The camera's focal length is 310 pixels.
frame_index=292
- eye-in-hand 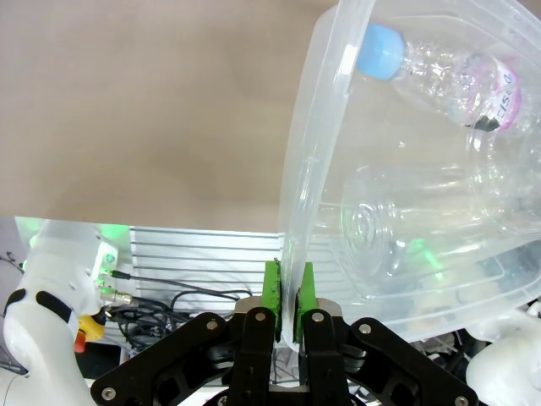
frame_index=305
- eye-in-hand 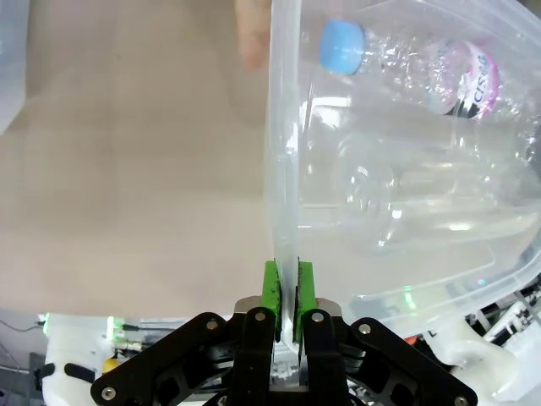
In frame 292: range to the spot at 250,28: 0.250 m
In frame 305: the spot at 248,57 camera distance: 0.227 m
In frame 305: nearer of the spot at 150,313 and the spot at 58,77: the spot at 58,77
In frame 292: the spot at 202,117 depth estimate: 0.288 m
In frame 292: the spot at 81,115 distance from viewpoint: 0.259 m
